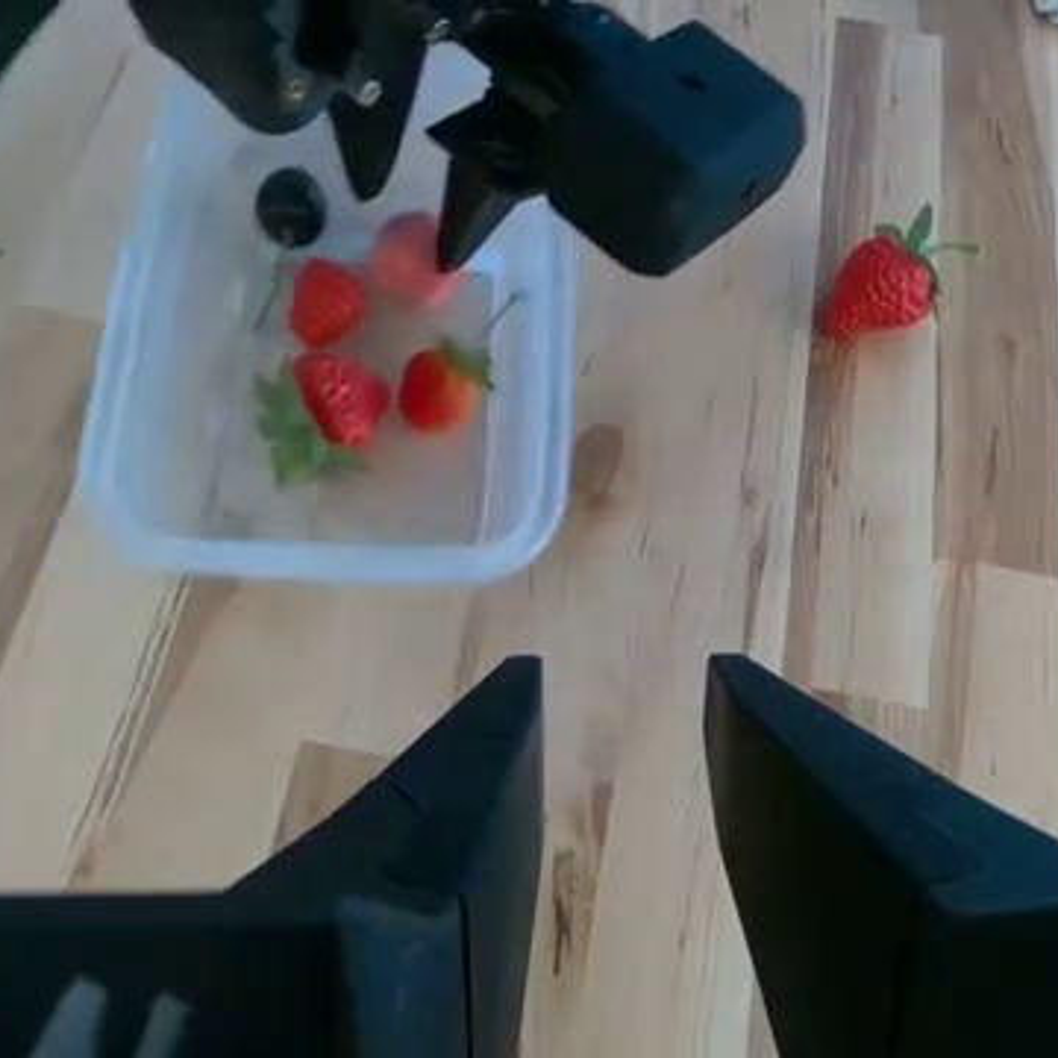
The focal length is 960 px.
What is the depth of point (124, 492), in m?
0.288
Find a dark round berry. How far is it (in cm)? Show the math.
Position in the image: (289, 204)
Edge pixels: (290, 168), (290, 245)
Size in the image = 245 - 168 = 77 px
Real size: about 2.5 cm
Depth = focal length * real size / size in the image = 960 * 2.5 / 77 = 31.2 cm
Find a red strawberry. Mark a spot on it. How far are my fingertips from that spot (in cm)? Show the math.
Where the fingertips would meet: pixel (629, 698), depth: about 10.9 cm
Red strawberry: pixel (330, 295), depth: about 30.1 cm
Forward = object depth - fingertip depth = 30.1 - 10.9 = 19.2 cm
Right of the fingertips: about -7.6 cm
Down from the fingertips: about -9.5 cm
Straight-line distance = sqrt(forward^2 + right^2 + down^2) = sqrt(19.2^2 + (-7.6)^2 + (-9.5)^2) = 22.7 cm
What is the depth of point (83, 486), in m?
0.288
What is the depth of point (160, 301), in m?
0.309
